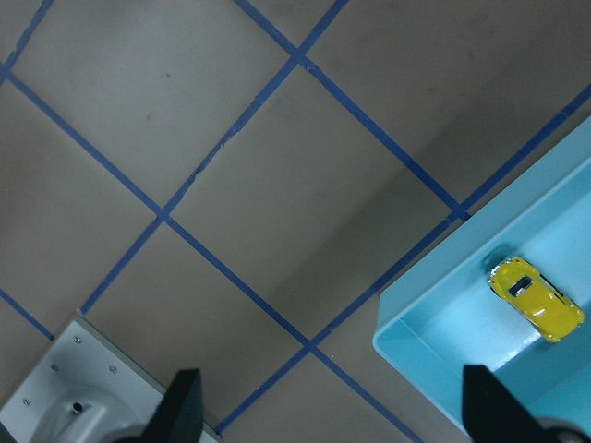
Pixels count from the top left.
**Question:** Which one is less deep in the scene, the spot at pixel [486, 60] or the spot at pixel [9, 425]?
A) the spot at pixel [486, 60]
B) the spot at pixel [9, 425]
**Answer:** A) the spot at pixel [486, 60]

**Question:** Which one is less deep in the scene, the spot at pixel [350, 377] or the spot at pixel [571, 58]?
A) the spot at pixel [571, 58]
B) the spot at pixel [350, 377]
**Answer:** A) the spot at pixel [571, 58]

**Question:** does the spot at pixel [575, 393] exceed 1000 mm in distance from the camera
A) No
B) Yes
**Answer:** A) No

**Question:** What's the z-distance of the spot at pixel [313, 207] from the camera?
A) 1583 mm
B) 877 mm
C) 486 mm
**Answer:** C) 486 mm

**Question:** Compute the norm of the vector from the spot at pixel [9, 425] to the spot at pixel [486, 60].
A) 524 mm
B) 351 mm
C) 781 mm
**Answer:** C) 781 mm

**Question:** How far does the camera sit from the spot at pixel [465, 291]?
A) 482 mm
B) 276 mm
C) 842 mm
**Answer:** A) 482 mm

